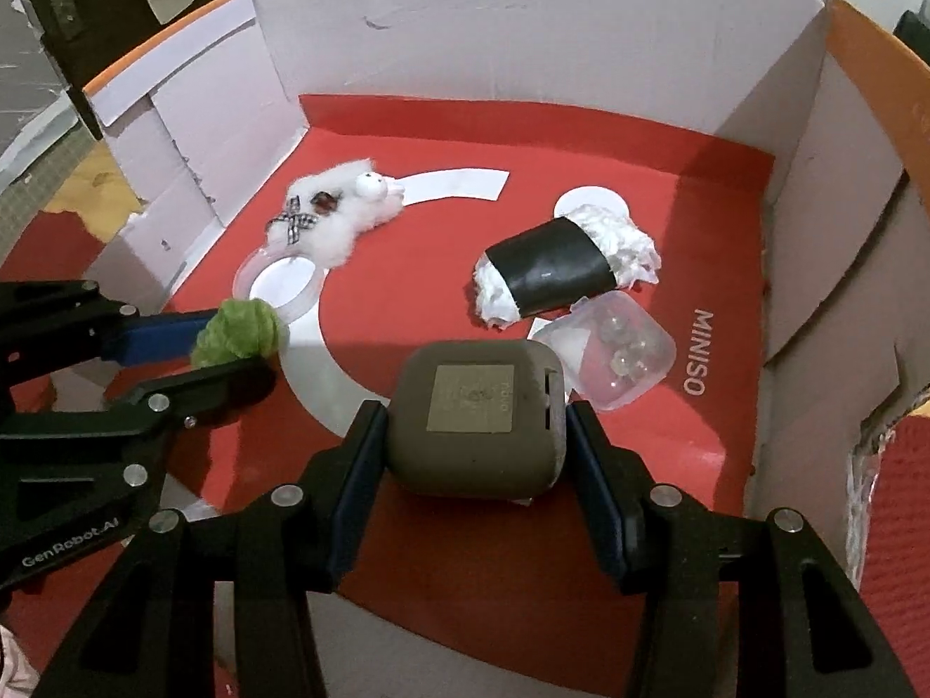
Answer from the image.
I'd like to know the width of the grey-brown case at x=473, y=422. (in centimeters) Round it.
5 cm
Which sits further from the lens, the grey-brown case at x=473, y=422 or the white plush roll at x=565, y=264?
The white plush roll
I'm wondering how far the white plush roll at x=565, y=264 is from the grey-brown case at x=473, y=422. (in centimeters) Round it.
6 cm
